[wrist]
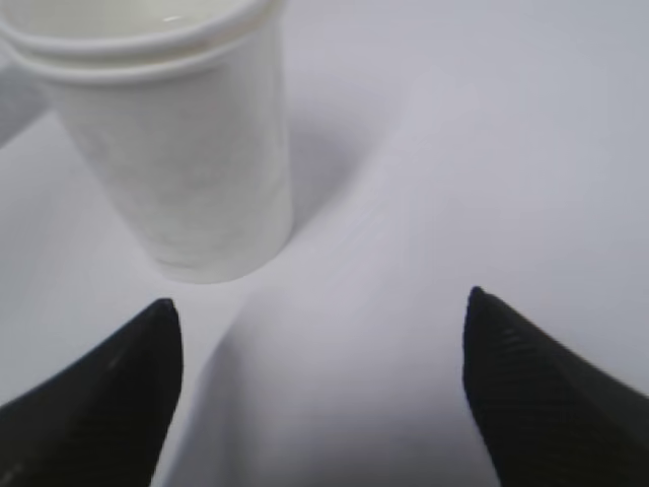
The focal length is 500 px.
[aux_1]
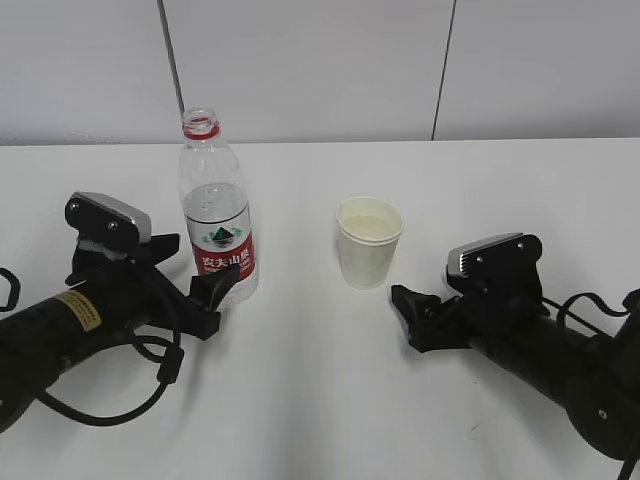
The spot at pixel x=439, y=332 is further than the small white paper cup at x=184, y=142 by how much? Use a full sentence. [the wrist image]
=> Seen from the camera, the spot at pixel x=439, y=332 lies further off than the small white paper cup at x=184, y=142 by about 3.1 centimetres.
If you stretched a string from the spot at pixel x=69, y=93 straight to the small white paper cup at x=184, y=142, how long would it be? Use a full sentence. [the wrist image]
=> A straight line from the spot at pixel x=69, y=93 to the small white paper cup at x=184, y=142 would be 2.5 centimetres long.
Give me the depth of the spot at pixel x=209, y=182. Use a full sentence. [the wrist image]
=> The spot at pixel x=209, y=182 sits 12.3 centimetres from the camera.
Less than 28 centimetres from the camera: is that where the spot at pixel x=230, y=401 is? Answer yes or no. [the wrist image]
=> yes
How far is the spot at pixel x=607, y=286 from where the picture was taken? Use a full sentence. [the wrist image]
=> The camera sees the spot at pixel x=607, y=286 at a depth of 14.9 centimetres.
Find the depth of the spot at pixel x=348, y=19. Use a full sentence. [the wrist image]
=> The distance between the lens and the spot at pixel x=348, y=19 is 29.2 centimetres.
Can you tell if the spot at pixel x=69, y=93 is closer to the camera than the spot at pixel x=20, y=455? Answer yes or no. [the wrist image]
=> no
